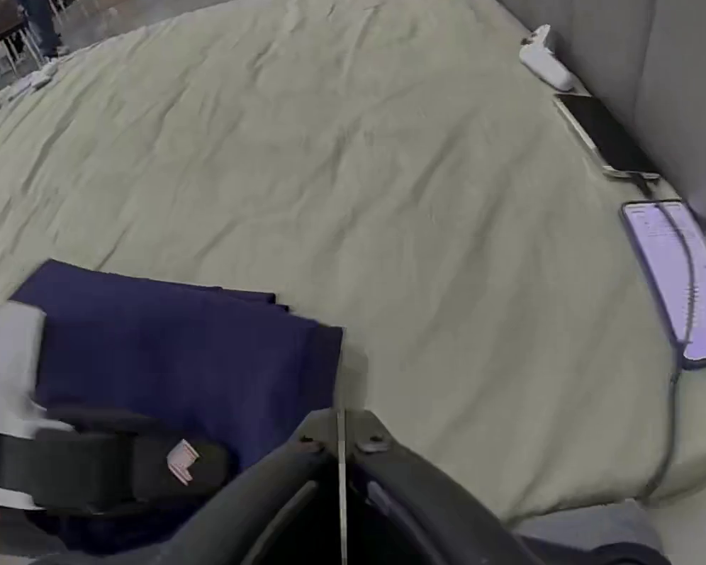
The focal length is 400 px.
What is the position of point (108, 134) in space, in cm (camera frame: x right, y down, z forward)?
(-39.1, -22.7, 53.2)

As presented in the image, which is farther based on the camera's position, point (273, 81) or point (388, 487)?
point (273, 81)

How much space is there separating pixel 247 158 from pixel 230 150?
33 millimetres

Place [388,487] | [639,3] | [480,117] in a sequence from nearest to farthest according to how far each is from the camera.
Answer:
[388,487] < [639,3] < [480,117]

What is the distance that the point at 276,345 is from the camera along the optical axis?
272 millimetres

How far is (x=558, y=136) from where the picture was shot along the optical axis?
1.267 ft

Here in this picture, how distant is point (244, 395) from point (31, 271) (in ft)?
1.137

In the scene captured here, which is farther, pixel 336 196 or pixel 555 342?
pixel 336 196

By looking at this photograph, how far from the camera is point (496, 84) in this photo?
1.511 ft

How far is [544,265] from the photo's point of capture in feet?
0.990

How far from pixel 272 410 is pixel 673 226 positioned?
36.8 cm

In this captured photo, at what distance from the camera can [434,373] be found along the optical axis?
269 millimetres

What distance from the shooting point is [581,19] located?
38.6 centimetres

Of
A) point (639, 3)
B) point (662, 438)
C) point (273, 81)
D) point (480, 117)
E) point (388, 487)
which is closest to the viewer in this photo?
point (388, 487)

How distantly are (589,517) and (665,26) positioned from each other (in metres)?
0.407

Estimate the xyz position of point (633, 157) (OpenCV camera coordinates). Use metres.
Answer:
(0.298, -0.124, 0.345)

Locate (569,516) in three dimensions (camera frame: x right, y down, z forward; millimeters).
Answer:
(127, 142, 193)

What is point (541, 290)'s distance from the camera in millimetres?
291

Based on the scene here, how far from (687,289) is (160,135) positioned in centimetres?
63.3

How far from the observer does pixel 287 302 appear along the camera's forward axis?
0.319 meters

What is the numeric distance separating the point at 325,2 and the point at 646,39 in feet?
2.283

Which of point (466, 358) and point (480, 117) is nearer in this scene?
point (466, 358)

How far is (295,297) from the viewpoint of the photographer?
1.050 ft
